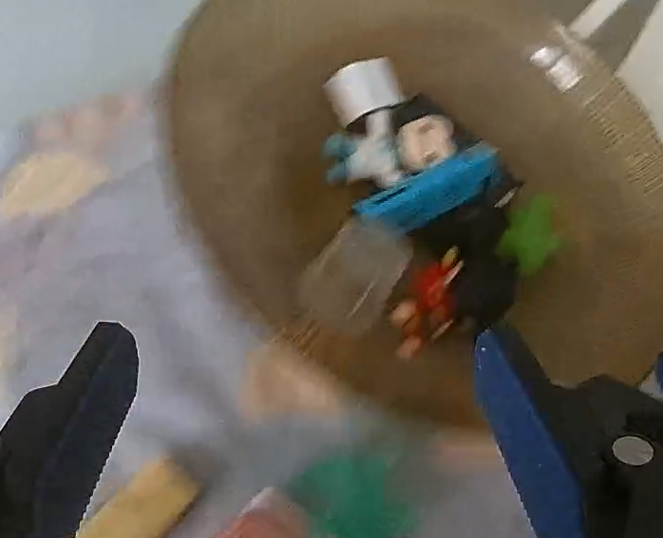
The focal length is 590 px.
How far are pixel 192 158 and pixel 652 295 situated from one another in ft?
0.74

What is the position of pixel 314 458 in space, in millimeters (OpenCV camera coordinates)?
(-6, 82, 242)

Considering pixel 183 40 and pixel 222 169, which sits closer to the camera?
pixel 183 40

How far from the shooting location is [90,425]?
0.09 meters

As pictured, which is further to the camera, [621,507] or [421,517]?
[421,517]

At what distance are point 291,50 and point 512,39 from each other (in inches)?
5.30

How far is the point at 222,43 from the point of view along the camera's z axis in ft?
0.83

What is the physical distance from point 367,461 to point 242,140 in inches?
6.39

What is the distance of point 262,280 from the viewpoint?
0.24m

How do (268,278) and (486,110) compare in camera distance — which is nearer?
(268,278)

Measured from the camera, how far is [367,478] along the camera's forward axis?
0.758 feet

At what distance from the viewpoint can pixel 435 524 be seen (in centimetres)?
24.3

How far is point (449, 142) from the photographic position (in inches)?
11.39

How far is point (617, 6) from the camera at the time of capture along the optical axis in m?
0.59

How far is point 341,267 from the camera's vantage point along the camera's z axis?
0.24m

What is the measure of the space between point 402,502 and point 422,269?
0.11 meters

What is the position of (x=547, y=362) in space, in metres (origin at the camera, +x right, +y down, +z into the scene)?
(0.100, 0.046, 0.258)

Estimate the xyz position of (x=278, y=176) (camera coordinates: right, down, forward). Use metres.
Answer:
(-0.027, -0.047, 0.293)

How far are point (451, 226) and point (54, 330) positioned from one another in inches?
7.51

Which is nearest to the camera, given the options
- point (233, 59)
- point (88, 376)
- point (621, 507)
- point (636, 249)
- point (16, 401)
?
point (621, 507)

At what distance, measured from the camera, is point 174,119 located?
21.1 centimetres

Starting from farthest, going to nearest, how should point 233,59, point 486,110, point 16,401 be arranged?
point 486,110
point 233,59
point 16,401

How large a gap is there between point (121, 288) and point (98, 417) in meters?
0.16
